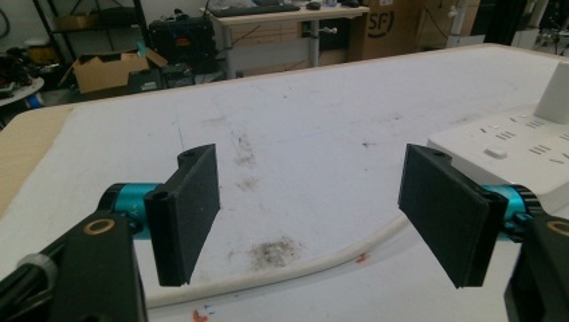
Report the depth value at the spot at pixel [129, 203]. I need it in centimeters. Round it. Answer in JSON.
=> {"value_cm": 8}
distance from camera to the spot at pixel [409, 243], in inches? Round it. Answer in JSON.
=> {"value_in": 7}
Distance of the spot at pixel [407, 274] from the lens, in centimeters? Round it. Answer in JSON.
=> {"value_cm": 17}
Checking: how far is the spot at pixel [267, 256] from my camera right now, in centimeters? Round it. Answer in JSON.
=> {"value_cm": 18}
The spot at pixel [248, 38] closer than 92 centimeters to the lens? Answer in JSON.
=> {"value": false}
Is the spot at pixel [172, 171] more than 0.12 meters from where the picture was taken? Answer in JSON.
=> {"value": true}
